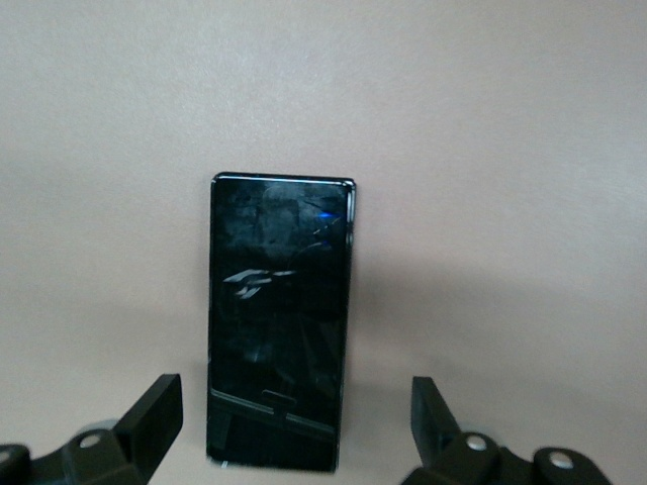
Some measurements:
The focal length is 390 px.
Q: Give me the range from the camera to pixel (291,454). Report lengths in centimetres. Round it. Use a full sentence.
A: From the lens, pixel (291,454) is about 20 cm away.
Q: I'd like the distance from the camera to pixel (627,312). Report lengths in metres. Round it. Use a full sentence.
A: The estimated depth of pixel (627,312) from the camera is 0.21 m.
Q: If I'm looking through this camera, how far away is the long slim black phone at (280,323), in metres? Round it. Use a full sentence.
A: The camera sees the long slim black phone at (280,323) at a depth of 0.19 m.
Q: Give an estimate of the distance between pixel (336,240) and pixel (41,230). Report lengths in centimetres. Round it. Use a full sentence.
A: From pixel (336,240) to pixel (41,230) it is 16 cm.
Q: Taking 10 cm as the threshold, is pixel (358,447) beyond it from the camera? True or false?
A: True.
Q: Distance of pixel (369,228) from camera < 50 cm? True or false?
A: True.
